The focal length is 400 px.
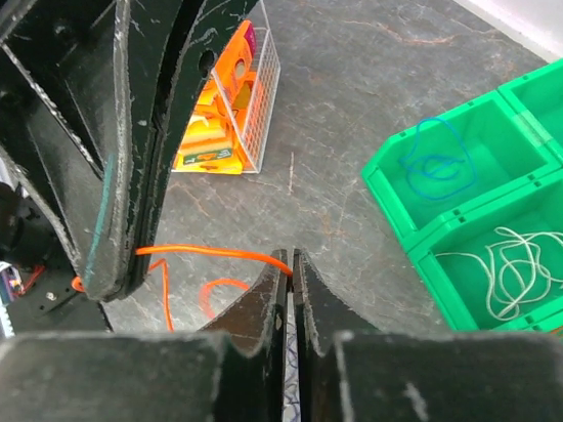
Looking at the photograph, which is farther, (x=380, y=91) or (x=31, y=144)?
(x=380, y=91)

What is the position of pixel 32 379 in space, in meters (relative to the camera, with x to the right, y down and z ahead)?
(-0.020, 0.014, 0.033)

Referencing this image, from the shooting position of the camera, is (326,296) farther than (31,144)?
No

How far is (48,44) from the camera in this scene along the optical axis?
4.87 inches

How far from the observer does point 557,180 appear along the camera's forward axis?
40.3cm

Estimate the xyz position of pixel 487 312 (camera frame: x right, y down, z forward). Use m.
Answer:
(0.227, 0.112, 0.429)

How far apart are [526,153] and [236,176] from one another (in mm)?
369

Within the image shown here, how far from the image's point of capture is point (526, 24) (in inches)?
22.88

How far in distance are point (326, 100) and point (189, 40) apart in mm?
504

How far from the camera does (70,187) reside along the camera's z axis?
0.407 ft

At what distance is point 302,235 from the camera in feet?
1.71

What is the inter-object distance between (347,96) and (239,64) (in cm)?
18.6

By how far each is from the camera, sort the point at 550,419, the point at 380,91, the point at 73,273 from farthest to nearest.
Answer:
the point at 380,91 > the point at 73,273 > the point at 550,419

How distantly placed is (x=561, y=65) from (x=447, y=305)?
0.32m

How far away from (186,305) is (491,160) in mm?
436

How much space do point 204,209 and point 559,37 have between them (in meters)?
0.56

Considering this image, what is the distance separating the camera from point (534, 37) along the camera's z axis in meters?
0.57

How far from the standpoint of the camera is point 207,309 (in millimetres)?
507

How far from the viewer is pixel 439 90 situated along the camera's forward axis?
0.57 meters

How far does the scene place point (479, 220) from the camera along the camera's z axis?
1.352ft

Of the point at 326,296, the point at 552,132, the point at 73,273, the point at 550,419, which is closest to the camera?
the point at 550,419

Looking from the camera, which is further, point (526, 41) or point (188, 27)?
point (526, 41)

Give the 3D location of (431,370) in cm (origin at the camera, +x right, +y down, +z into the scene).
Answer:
(1.2, 1.3, 3.2)
